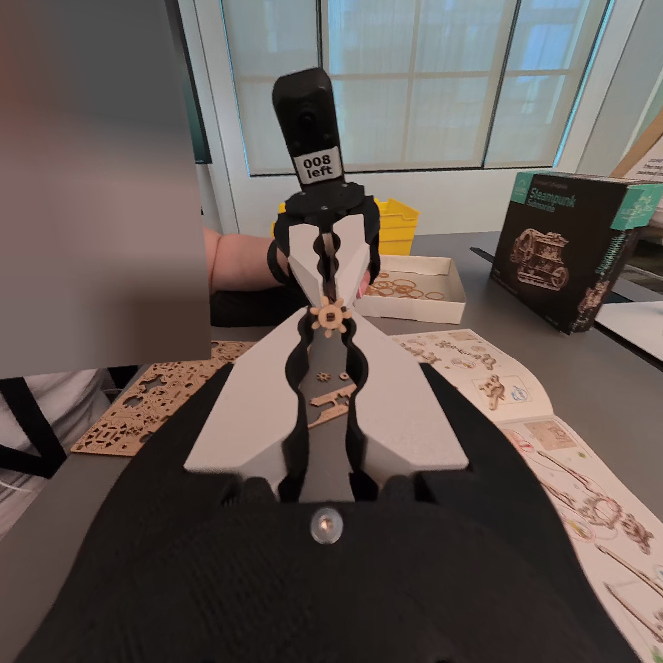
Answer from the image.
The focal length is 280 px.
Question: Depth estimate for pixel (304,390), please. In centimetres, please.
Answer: Roughly 28.9 cm from the viewpoint.

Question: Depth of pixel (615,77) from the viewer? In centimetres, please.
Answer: Maybe 234.0 cm.

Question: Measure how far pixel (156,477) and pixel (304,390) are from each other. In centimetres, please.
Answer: approx 23.0 cm

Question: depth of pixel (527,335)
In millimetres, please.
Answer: Maybe 359 mm.

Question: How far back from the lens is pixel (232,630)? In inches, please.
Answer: It's about 1.5 in away.

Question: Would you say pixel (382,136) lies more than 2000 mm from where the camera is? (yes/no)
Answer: yes

